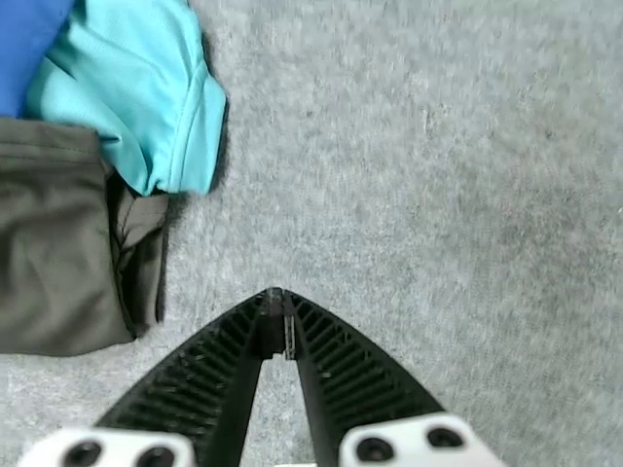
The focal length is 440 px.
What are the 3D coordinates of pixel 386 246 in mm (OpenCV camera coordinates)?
(55, 11, 282)

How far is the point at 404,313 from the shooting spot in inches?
11.04

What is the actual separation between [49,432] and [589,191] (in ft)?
1.242

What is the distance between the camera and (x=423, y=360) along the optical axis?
279 mm

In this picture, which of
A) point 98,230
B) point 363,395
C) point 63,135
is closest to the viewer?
point 363,395

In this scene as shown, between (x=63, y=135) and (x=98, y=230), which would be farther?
(x=98, y=230)

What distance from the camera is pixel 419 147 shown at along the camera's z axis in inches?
11.16

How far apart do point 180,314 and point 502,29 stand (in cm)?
27.6

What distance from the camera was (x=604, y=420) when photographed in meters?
0.272

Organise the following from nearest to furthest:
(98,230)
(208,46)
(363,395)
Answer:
(363,395) < (98,230) < (208,46)

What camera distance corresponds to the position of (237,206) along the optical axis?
287 millimetres

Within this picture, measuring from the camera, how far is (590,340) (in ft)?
0.902

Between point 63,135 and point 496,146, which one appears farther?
point 496,146

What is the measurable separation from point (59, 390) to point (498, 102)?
1.109 ft

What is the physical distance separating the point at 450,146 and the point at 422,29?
0.254ft

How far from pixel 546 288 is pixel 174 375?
257 millimetres

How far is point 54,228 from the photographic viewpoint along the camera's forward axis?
24.1 centimetres

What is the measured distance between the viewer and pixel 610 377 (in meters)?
0.273

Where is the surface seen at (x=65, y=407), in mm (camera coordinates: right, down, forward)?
(-153, 116, 289)

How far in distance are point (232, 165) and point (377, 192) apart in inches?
3.75

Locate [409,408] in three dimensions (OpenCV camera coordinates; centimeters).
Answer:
(2.1, 3.4, 8.4)

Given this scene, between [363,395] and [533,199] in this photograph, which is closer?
[363,395]

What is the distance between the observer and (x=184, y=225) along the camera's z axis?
11.34 inches
